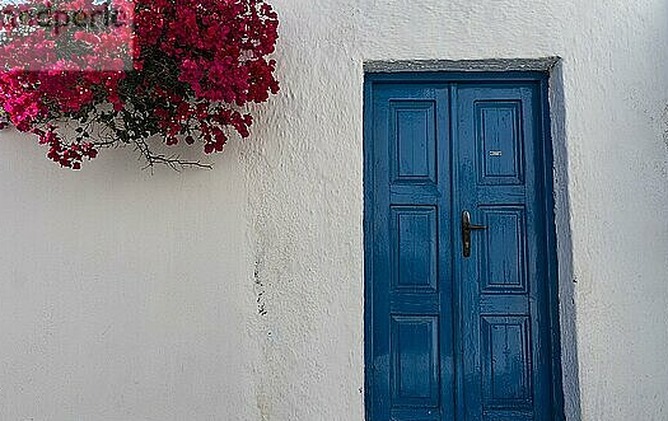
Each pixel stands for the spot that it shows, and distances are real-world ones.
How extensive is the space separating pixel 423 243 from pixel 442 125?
0.64 m

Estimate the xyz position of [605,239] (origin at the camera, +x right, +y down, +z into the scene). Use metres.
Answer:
(1.36, 0.15, 3.77)

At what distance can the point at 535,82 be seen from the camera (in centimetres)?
403

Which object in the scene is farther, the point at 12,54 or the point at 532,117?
the point at 532,117

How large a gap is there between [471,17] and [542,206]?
1.07 meters

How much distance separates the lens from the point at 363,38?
394 centimetres

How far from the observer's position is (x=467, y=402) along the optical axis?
3825 mm

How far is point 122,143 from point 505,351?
7.46 feet

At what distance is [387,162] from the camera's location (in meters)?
3.97

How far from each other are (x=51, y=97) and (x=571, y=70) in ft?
8.47

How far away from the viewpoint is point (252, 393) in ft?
12.2

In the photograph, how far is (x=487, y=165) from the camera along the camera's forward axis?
3.95 metres

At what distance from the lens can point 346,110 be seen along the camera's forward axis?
3.89 meters

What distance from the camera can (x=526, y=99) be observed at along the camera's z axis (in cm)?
401

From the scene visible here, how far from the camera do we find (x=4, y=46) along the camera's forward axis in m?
3.43

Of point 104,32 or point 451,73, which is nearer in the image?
point 104,32

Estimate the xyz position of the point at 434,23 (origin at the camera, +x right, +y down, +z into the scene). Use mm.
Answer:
(529, -984, 3938)

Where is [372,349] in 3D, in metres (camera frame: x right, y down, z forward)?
(0.20, 0.72, 3.86)

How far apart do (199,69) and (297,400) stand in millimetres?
1682

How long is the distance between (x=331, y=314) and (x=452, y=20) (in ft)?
5.45
